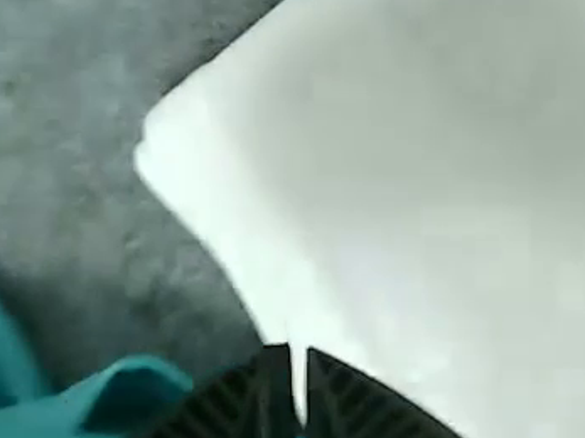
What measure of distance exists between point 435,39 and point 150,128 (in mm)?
68

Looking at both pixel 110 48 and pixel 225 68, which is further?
pixel 110 48

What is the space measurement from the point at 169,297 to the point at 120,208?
0.082ft

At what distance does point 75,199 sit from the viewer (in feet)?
0.632

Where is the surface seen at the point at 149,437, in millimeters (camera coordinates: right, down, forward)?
(-19, 30, 105)

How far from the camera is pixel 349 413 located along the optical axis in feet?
0.366

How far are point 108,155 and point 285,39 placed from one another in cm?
5.7

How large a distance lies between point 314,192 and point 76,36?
0.076 metres

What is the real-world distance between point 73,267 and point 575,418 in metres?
0.124

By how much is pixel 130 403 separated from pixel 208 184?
52 mm

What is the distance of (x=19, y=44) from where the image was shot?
19.4 centimetres

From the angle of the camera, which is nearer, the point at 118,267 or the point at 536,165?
the point at 536,165

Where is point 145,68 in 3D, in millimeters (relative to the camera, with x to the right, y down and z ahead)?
(-35, -36, 185)

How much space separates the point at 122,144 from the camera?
7.41 inches

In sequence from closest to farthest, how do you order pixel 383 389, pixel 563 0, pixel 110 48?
pixel 383 389 → pixel 563 0 → pixel 110 48

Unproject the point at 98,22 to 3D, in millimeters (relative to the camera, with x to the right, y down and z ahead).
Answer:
(-46, -47, 187)

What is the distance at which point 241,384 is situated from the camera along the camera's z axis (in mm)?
120

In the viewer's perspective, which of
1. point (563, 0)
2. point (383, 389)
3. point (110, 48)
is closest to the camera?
point (383, 389)

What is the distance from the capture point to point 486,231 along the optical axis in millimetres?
153

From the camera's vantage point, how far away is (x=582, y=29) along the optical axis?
0.157 metres

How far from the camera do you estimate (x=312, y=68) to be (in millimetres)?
158

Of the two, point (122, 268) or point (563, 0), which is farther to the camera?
point (122, 268)

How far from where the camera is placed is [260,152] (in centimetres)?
15.8
